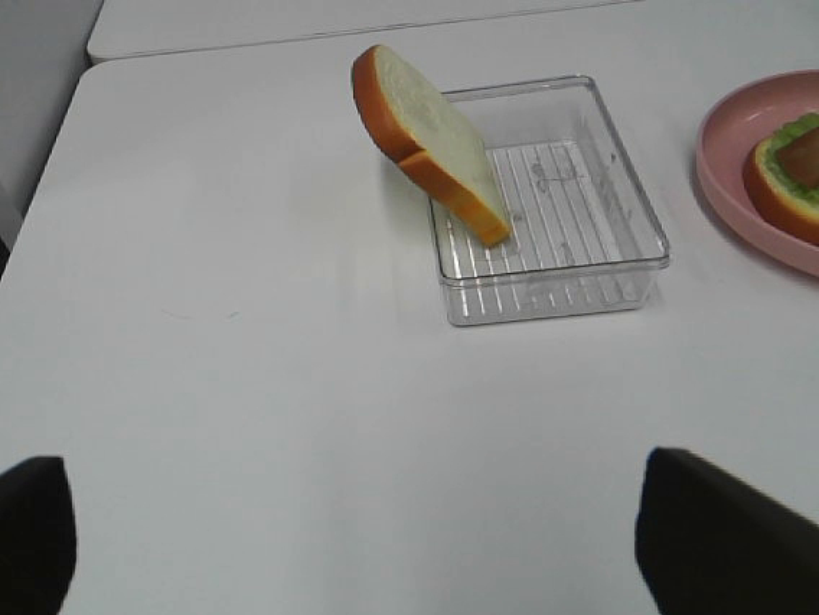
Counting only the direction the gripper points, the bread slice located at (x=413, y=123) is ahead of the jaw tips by 34.4 cm.
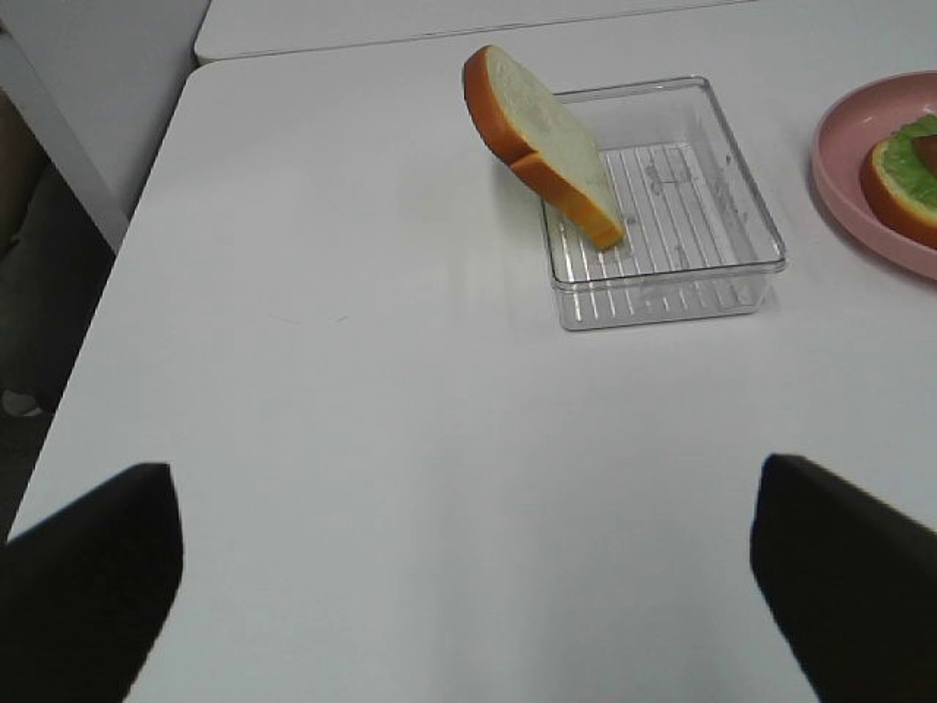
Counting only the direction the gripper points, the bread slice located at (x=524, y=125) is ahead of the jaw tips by 34.3 cm.
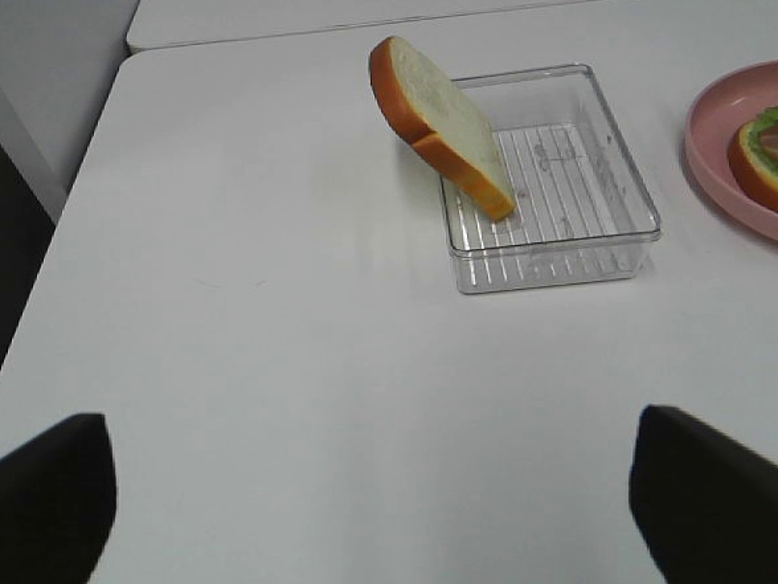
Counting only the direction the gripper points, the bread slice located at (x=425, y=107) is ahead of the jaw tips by 34.4 cm.
